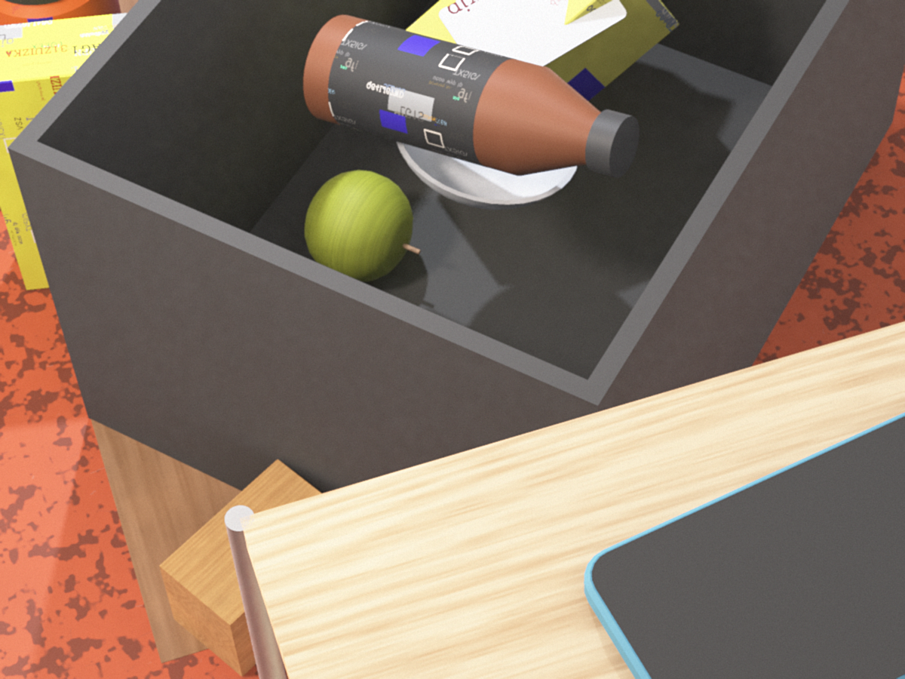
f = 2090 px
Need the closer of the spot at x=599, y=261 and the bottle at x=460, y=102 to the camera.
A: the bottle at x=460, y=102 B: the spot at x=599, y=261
A
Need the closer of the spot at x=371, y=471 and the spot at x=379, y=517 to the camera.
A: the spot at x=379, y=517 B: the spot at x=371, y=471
A
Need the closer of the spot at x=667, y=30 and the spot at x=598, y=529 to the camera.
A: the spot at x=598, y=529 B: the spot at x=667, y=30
A
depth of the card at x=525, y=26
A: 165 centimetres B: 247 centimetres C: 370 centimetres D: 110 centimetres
D
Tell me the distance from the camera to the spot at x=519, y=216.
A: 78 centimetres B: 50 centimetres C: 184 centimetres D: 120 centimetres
D
